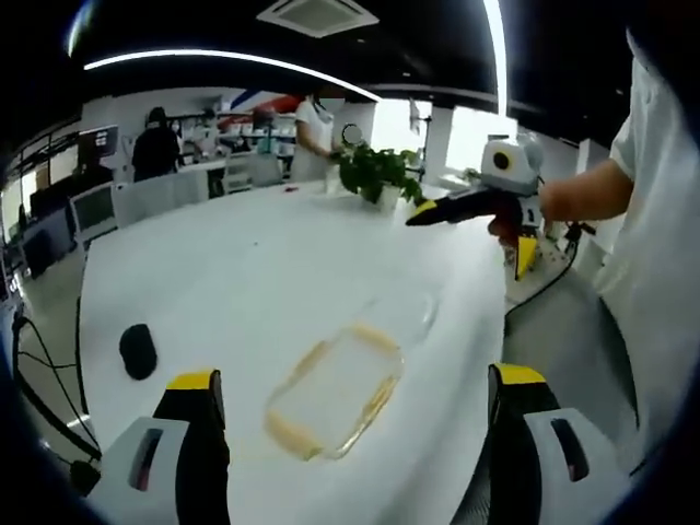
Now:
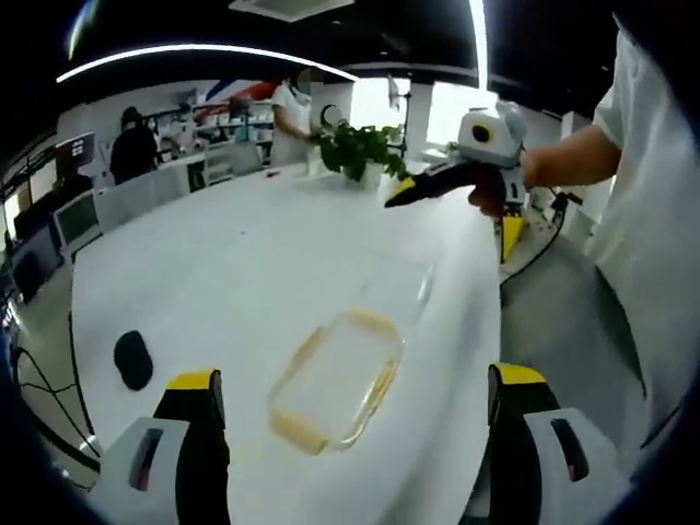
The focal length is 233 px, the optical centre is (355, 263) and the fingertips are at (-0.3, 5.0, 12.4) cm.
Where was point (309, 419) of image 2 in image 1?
[304, 426]
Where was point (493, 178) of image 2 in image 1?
[512, 206]
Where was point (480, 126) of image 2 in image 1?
[501, 153]
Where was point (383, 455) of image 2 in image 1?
[373, 467]
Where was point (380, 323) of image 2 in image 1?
[381, 340]
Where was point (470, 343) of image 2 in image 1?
[471, 368]
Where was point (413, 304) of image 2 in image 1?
[419, 325]
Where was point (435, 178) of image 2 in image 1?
[456, 203]
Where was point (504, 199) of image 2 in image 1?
[521, 223]
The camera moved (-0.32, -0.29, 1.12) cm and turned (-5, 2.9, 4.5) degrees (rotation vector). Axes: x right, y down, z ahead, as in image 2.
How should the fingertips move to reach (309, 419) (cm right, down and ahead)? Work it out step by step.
In image 1: (304, 426)
Lens distortion: too large to triangulate
Estimated depth ≈ 20.0 cm
Right of the camera ≈ -4.9 cm
Down from the camera ≈ 16.4 cm
From the fingertips = (right, down, depth) - fingertips = (-4.9, 16.4, 20.0) - (-0.3, 5.0, 12.4) = (-4.6, 11.4, 7.6) cm
Is that point where the fingertips would close? no
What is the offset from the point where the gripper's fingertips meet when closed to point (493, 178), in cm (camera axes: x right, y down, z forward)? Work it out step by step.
In image 1: (512, 206)
Lens distortion: too large to triangulate
Estimated depth ≈ 24.5 cm
Right of the camera ≈ 17.7 cm
Down from the camera ≈ -10.8 cm
From the fingertips = (right, down, depth) - fingertips = (17.7, -10.8, 24.5) - (-0.3, 5.0, 12.4) = (18.0, -15.8, 12.1) cm
Is that point where the fingertips would close? no
